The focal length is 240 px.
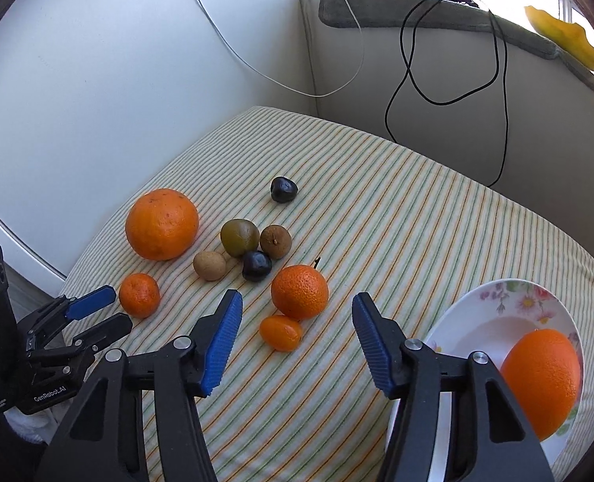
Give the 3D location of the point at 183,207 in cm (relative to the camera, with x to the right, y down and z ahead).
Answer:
(-10.0, -2.9, 19.6)

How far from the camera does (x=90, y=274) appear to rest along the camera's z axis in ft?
0.710

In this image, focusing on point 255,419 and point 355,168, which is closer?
point 255,419

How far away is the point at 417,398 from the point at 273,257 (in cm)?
14.9

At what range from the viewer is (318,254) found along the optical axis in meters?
0.191

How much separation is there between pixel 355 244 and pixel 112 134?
1.048ft

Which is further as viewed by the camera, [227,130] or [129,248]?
[227,130]

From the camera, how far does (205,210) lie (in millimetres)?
240

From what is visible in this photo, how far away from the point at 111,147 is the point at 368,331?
34.6cm

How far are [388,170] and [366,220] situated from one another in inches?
2.73

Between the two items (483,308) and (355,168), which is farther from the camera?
(355,168)

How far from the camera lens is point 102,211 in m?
0.263

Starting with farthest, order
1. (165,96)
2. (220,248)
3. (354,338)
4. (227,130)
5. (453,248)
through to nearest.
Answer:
(227,130) > (165,96) > (220,248) > (453,248) > (354,338)

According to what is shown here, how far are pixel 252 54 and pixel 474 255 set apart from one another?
1.392ft

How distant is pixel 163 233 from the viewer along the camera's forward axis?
0.180 meters

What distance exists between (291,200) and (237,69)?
10.66 inches

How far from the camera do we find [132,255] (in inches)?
8.73

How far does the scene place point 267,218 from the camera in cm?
22.1

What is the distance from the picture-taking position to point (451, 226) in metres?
0.183

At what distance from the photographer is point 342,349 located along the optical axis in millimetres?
148

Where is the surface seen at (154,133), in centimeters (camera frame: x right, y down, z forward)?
(-20.1, -15.1, 27.4)

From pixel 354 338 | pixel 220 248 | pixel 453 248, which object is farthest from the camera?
pixel 220 248

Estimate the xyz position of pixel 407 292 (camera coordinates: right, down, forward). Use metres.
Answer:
(0.080, 0.038, 0.162)
